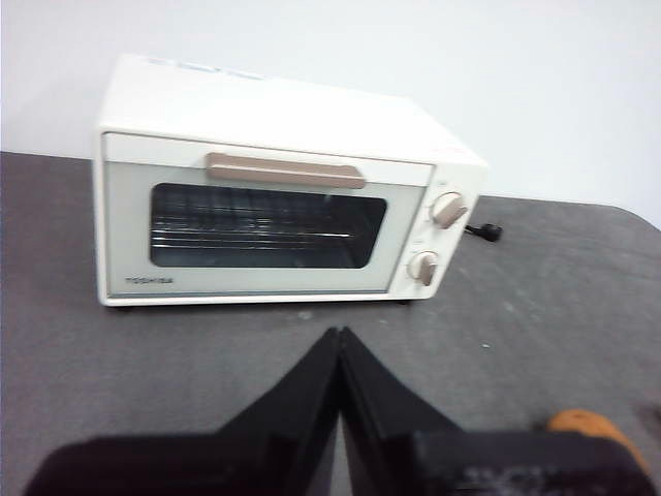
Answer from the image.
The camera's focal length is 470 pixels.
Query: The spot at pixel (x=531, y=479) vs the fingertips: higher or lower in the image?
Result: Lower.
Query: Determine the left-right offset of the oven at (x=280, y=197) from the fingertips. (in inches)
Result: Left by 2.2in.
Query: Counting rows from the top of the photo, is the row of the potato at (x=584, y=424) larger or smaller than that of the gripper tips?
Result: Larger.
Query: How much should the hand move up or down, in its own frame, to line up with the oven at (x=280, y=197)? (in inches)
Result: Down by 1.5in.
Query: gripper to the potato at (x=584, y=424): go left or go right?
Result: Right.
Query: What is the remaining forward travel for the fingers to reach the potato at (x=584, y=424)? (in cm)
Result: 23.5cm.
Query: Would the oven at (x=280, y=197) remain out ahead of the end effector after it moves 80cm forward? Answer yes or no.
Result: No.
